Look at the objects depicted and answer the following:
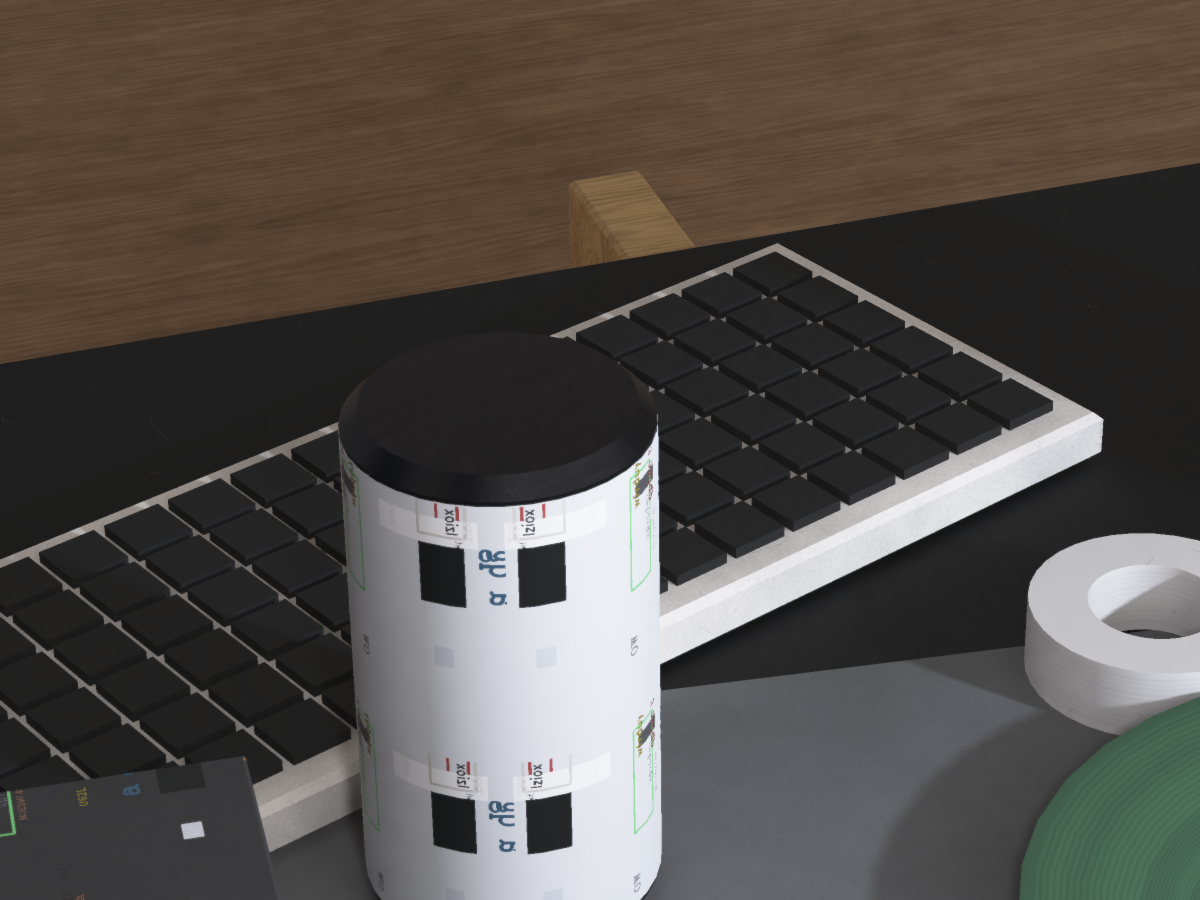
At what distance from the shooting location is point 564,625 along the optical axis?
704 millimetres

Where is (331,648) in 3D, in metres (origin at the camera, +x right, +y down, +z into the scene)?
(-0.064, 0.047, 0.821)

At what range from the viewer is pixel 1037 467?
90.5cm

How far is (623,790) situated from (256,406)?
0.254 metres

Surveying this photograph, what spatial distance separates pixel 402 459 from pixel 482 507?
0.065 feet

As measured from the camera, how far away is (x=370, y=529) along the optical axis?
703 mm

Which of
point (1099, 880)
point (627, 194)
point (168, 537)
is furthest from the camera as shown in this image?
point (627, 194)

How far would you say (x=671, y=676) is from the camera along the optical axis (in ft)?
2.757

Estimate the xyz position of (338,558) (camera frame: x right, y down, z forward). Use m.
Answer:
(-0.065, 0.027, 0.858)

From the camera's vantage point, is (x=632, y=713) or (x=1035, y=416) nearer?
(x=632, y=713)

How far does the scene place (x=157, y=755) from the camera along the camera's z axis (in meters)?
0.785

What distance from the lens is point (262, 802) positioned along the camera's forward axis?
0.774 metres

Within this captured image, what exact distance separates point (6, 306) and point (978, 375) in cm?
206.8

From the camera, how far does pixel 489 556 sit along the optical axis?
69.2 cm

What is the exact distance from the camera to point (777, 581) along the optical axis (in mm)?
855

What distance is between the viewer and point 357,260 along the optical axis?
9.721 ft

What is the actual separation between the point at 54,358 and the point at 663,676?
0.767 ft

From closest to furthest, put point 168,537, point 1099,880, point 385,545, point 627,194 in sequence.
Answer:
point 385,545, point 1099,880, point 168,537, point 627,194

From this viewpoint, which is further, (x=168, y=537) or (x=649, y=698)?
(x=168, y=537)

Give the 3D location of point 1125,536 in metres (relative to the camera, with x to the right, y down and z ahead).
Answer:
(0.130, 0.021, 0.853)

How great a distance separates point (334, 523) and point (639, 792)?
0.159 metres

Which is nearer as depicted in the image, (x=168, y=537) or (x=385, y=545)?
(x=385, y=545)
